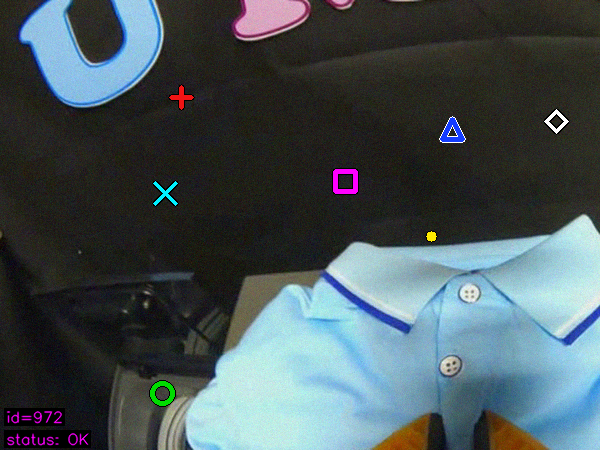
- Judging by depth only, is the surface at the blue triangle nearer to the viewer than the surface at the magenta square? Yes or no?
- yes
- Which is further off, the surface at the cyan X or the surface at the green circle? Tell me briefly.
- Probably the surface at the cyan X.
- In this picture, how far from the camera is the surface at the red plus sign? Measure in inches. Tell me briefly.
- 24.3 inches from the camera.
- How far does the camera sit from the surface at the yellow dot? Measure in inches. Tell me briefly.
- Roughly 29.4 inches from the viewpoint.
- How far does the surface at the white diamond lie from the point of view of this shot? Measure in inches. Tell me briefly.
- Depth: 20.3 inches.
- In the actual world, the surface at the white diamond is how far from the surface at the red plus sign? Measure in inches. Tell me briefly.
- It's about 23.5 inches.
